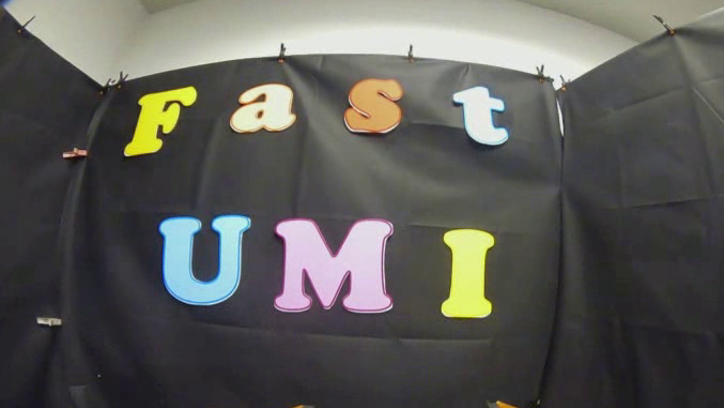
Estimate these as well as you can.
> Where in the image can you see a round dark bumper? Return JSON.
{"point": null}
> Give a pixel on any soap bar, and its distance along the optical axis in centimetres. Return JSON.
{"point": null, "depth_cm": null}
